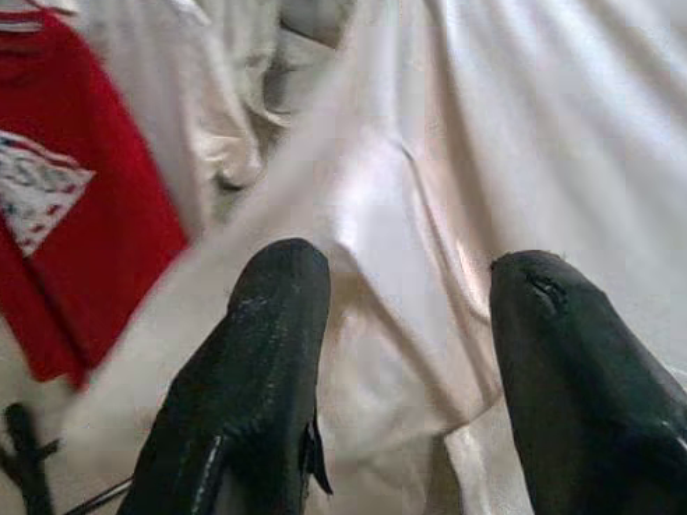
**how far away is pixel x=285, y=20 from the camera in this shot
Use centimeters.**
Roughly 76.7 centimeters.

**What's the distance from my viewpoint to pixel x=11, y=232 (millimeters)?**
Roughly 696 millimeters.

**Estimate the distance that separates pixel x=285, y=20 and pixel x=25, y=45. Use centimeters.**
Roughly 34.7 centimeters.

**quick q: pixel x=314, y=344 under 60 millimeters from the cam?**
No.

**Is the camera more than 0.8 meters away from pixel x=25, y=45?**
No.

